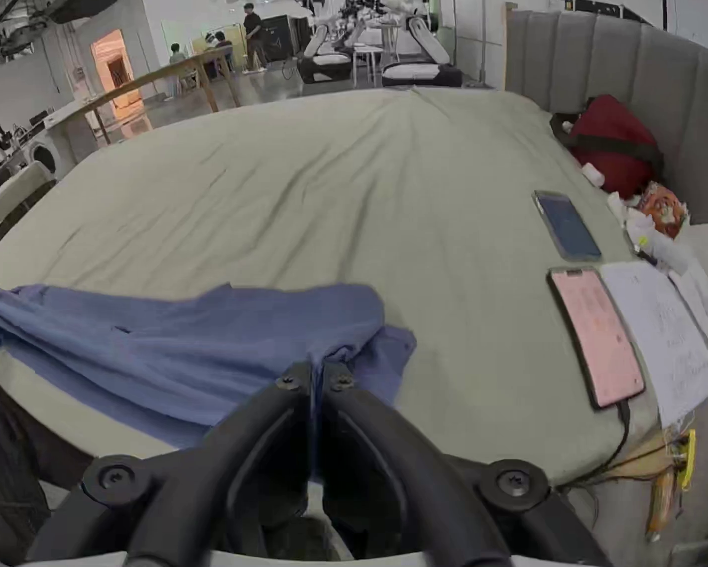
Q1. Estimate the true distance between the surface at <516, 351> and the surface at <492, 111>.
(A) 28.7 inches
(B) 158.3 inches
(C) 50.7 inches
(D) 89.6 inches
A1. A

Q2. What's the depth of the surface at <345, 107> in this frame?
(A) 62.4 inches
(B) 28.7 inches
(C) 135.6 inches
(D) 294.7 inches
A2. B

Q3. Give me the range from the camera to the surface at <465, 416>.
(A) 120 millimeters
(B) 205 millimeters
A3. B

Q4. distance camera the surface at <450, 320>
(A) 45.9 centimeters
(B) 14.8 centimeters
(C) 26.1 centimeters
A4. C

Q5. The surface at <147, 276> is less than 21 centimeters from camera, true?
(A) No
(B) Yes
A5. A

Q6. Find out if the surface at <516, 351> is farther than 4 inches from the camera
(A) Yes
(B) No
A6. A

